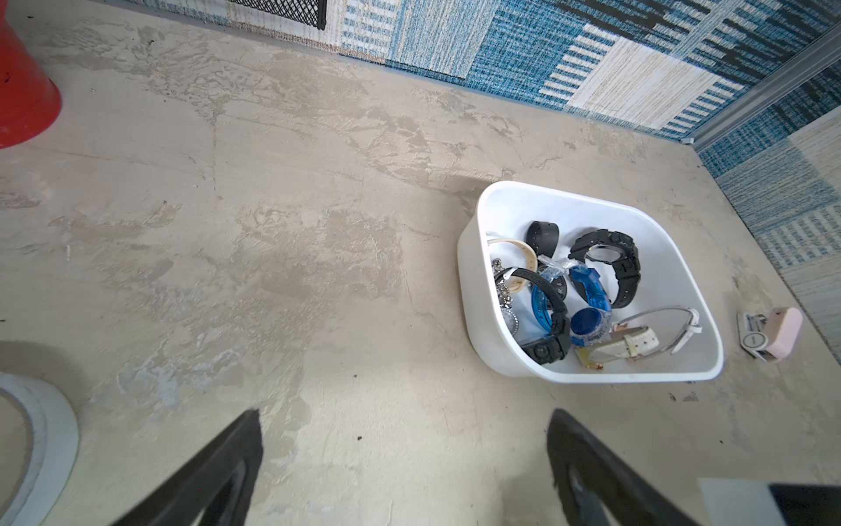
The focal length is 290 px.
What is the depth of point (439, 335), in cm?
25.5
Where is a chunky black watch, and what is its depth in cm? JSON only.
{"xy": [609, 247], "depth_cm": 31.8}
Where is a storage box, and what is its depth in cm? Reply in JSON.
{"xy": [512, 203], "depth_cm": 29.0}
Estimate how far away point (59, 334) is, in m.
0.181
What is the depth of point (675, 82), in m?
0.527
